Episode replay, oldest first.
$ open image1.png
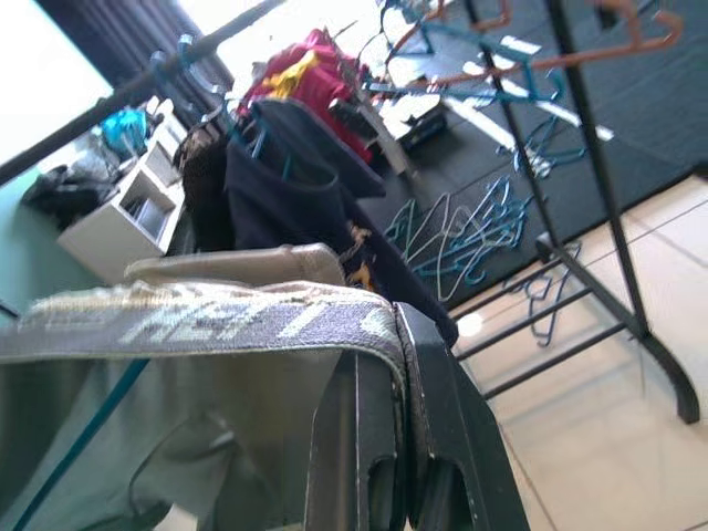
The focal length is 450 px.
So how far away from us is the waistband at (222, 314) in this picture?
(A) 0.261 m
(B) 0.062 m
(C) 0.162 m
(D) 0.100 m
D
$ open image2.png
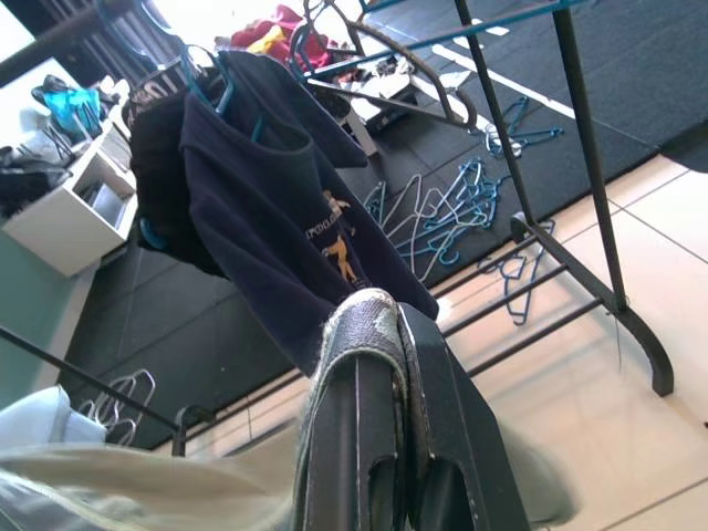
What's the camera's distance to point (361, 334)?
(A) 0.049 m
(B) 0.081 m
B
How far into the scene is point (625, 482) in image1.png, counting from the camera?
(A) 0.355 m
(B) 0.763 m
B
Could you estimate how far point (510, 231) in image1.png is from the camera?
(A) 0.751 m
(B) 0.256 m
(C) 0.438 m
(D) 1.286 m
D
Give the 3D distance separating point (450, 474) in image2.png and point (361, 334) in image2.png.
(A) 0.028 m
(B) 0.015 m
A
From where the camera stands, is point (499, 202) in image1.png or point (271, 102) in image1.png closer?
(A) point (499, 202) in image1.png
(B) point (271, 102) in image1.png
B
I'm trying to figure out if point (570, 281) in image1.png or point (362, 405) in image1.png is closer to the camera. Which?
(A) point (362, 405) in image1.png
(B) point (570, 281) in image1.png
A
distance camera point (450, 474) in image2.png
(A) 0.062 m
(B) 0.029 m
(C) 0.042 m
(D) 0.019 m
A
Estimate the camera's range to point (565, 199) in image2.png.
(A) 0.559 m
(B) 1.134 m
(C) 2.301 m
B
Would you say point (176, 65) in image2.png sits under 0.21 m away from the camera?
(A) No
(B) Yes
A
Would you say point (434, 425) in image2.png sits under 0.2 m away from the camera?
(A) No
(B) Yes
B
